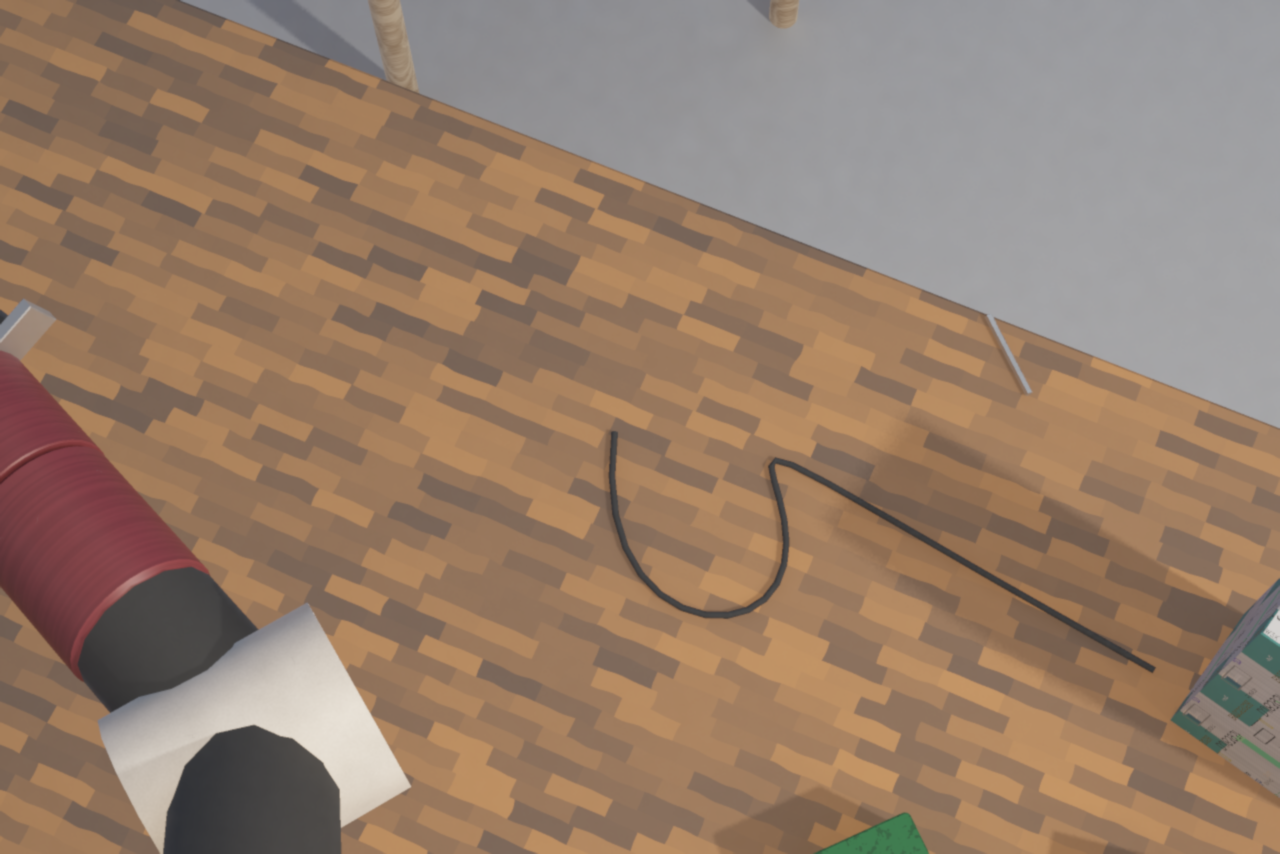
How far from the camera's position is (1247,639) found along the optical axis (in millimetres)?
942

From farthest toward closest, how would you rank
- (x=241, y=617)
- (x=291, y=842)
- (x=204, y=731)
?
(x=241, y=617) → (x=204, y=731) → (x=291, y=842)

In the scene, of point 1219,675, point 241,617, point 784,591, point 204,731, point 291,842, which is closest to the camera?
point 291,842

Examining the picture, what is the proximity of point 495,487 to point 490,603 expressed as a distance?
0.205 ft

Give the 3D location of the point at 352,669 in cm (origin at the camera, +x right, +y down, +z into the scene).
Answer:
(-14.5, 12.2, 106.9)

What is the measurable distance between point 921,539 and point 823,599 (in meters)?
0.06

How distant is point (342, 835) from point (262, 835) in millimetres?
361

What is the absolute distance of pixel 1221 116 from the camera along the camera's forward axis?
80.62 inches

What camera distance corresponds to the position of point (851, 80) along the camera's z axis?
2.06 m

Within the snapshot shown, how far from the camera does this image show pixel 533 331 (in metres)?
1.13

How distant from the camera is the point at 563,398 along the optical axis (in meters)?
1.12

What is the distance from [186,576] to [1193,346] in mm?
1364

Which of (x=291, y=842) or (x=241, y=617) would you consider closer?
(x=291, y=842)

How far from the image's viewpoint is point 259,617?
107.9 centimetres

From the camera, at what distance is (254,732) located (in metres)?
0.73

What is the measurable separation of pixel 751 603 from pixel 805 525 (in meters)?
0.05

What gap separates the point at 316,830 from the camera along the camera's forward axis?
0.70m

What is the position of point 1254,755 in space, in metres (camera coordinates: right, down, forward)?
(0.295, 0.158, 1.018)

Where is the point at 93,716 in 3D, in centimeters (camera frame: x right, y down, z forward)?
(-27.4, 14.5, 106.1)

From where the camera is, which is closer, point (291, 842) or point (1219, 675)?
point (291, 842)

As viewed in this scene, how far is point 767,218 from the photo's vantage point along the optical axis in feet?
6.60

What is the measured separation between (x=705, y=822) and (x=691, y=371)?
0.24 metres

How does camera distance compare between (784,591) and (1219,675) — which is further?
(784,591)
